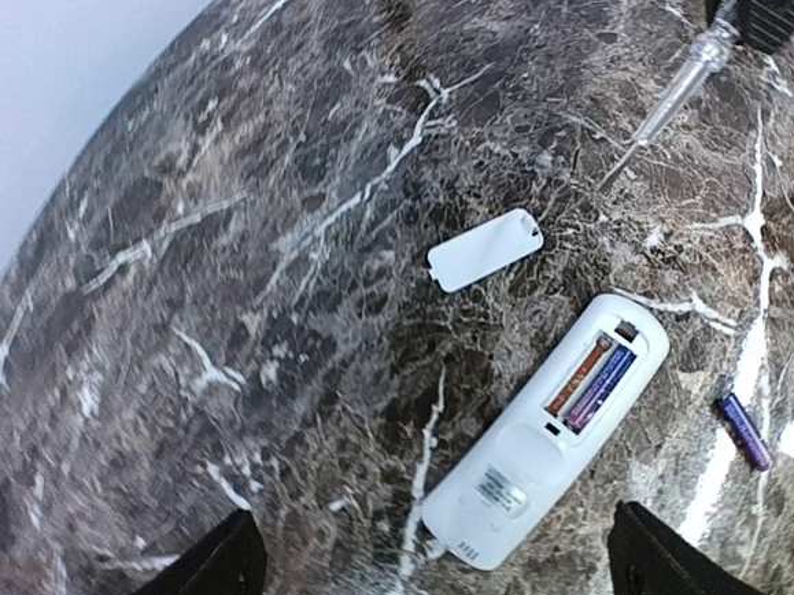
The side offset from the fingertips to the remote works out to 4.9 cm to the right.
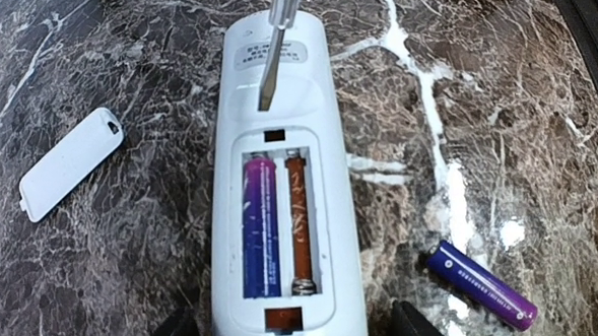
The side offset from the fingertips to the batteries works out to 5.7 cm to the right.
